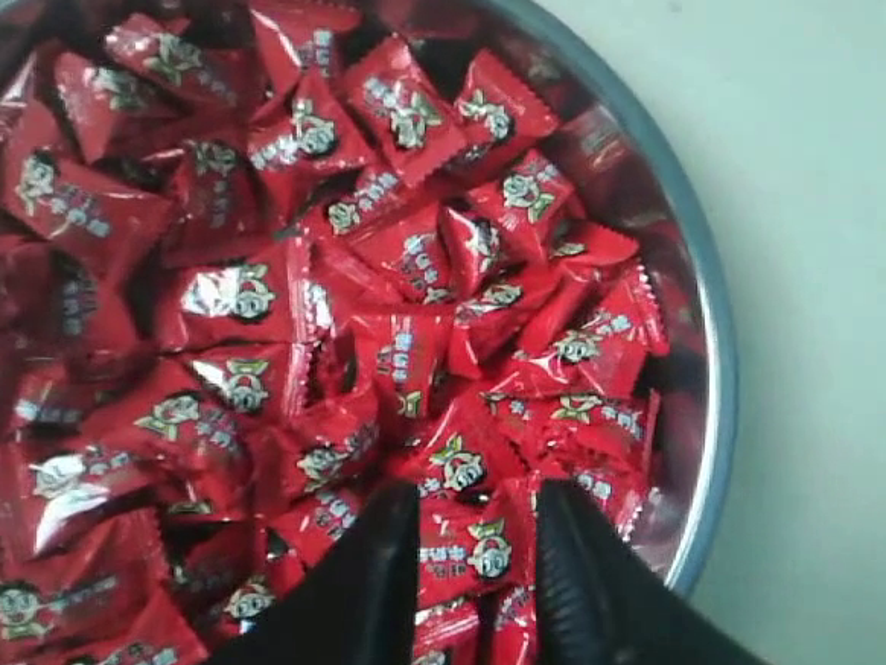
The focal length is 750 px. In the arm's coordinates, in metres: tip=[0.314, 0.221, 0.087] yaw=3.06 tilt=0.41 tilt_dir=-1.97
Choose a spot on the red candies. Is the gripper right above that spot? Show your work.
Red candies: pixel (306, 274)
Where the gripper would land: (434, 458)
Gap right in the picture ≈ -0.035 m
Gap up in the picture ≈ 0.050 m
Picture right, in the arm's axes = (cos(yaw), sin(yaw)) = (cos(3.06), sin(3.06)) = (-0.997, 0.082)
Picture up, in the arm's axes = (-sin(yaw), cos(yaw)) = (-0.082, -0.997)
Move = gap right × picture right + gap up × picture up = -0.035 × (-0.997, 0.082) + 0.050 × (-0.082, -0.997) = (0.031, -0.053) m
Goal = tip + move = (0.314, 0.221) + (0.031, -0.053) = (0.345, 0.168) m
Distance to move = √(0.031² + (-0.053)²) = 0.061 m
Lined up (within 0.02 m)? 0.061 ≥ 0.02, so no
